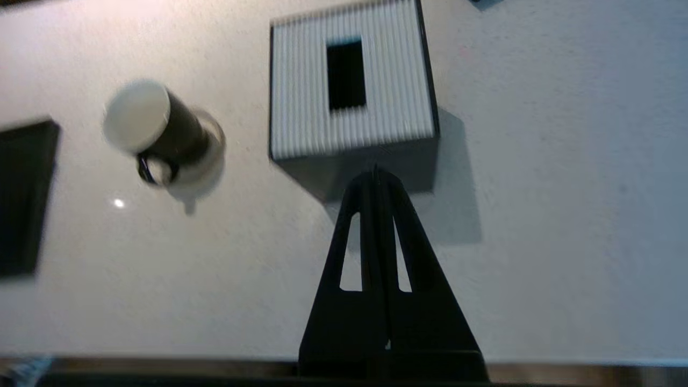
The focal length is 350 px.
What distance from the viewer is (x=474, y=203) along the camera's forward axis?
0.373 metres

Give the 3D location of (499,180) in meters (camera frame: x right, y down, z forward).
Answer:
(0.167, -0.016, 0.373)

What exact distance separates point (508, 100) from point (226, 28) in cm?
41.1

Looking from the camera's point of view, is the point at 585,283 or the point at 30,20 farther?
the point at 30,20

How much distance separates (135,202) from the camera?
0.472 m

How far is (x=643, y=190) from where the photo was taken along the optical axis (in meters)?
0.342

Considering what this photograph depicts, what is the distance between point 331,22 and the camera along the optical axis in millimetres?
289

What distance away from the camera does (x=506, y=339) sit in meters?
0.334

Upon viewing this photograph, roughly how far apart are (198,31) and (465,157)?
0.440 m

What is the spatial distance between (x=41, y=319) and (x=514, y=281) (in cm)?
58.8

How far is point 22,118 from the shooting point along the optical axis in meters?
0.554

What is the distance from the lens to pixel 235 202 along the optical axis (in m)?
0.438

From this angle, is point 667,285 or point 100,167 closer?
point 667,285

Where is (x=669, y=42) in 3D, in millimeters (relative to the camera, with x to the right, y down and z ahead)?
(355, -167, 374)

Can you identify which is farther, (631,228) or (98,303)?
(98,303)

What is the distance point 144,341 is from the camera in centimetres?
41.6

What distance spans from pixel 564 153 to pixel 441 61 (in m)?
0.180
